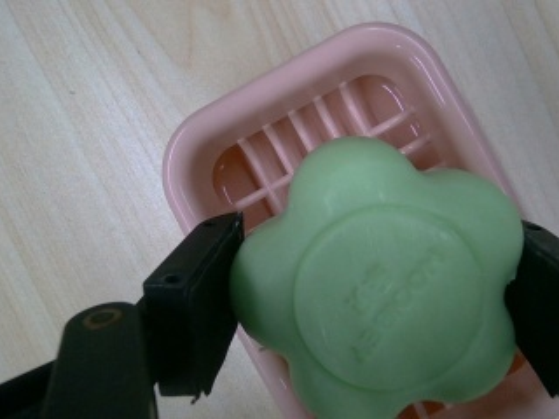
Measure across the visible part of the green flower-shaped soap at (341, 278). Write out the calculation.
Physical span ≈ 5.9 cm
Edge pixels: (233, 278), (512, 278)
Apparent span = 512 - 233 = 279 px
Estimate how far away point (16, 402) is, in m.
0.058
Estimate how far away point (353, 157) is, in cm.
7.4
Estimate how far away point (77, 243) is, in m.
0.140
